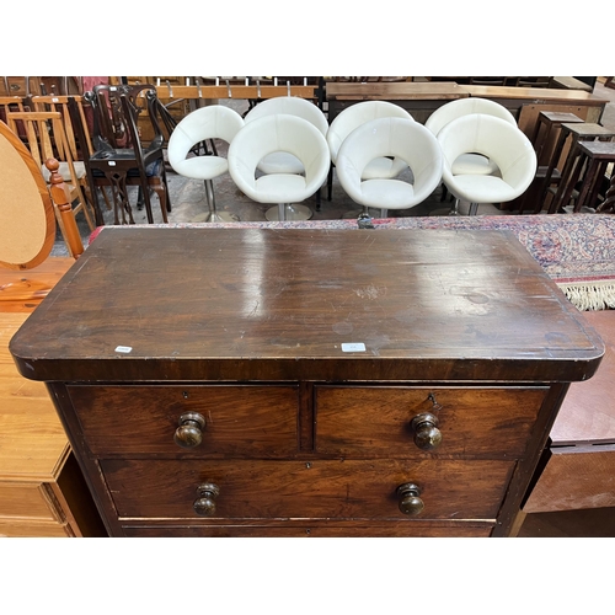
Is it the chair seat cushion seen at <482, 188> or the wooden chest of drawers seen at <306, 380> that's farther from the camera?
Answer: From the camera's viewpoint, the farther of the chair seat cushion seen at <482, 188> and the wooden chest of drawers seen at <306, 380> is the chair seat cushion.
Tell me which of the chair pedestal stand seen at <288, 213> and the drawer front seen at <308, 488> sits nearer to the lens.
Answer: Looking at the chair pedestal stand seen at <288, 213> and the drawer front seen at <308, 488>, the camera sits closer to the drawer front.
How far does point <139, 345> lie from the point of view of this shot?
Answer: The distance between the camera and point <139, 345> comes out to 4 feet.
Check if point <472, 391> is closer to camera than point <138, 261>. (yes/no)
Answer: Yes.
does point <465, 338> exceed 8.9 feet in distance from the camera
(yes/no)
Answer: No.
